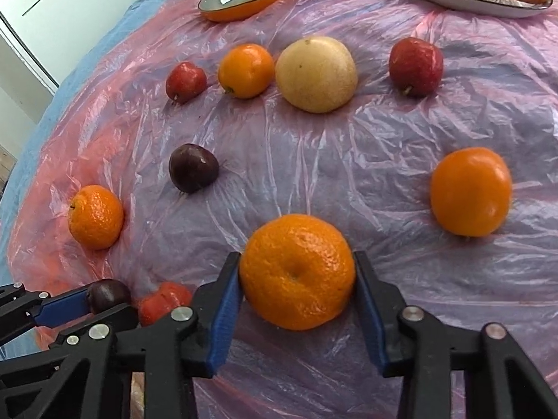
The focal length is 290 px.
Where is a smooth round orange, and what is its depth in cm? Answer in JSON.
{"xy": [298, 274], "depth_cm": 9.5}
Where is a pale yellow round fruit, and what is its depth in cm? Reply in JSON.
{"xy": [316, 71], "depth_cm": 15.5}
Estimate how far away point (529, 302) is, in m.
0.083
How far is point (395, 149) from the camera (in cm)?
13.6
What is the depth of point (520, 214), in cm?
10.1
